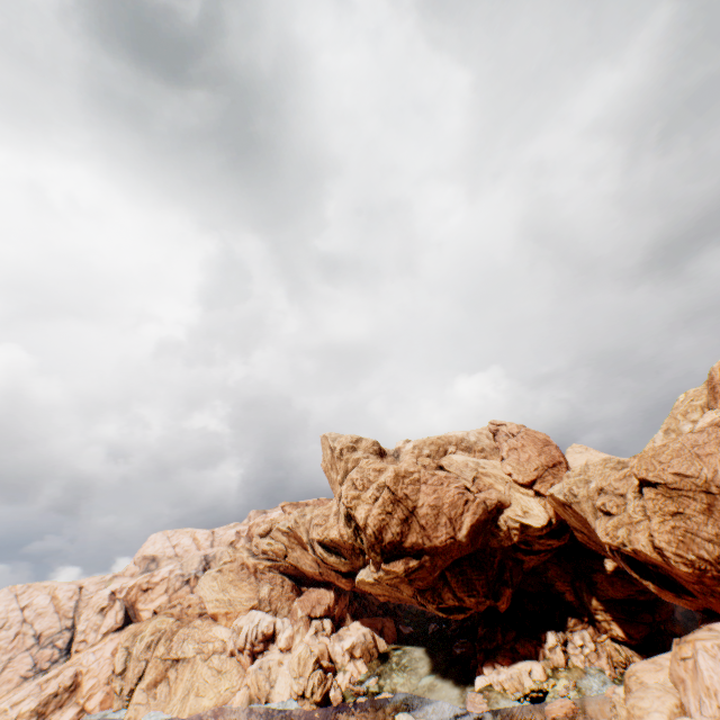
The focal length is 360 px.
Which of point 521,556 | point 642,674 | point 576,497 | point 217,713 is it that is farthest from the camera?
point 217,713

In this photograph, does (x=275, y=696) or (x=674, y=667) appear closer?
(x=674, y=667)

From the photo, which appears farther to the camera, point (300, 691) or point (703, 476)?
point (300, 691)

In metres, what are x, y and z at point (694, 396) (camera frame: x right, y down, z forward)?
(43.23, 4.72, 46.50)

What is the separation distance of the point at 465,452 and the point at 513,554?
1849 cm

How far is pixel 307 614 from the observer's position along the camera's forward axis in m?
75.5

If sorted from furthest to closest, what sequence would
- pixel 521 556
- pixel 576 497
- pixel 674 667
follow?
pixel 521 556 > pixel 576 497 > pixel 674 667

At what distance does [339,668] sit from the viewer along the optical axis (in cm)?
6819

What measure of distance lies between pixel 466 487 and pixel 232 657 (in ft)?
216

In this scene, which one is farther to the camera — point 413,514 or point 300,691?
point 300,691

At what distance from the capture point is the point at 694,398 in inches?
1812

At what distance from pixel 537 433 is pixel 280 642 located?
65.8 meters

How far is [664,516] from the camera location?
32.8 metres

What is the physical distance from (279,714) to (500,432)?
63.2 meters

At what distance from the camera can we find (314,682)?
2422 inches

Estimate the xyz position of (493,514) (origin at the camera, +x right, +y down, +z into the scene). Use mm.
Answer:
(20726, 24049, 55969)

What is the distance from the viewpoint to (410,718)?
49.8 m

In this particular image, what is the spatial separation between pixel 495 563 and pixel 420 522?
16249mm

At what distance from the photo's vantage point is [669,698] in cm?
2666

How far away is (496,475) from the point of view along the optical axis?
62500mm

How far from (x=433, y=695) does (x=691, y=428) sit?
55.6m

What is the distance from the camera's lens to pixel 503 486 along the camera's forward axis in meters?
61.0

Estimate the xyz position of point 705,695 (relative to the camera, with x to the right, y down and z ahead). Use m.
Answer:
(24.43, 23.71, 25.42)
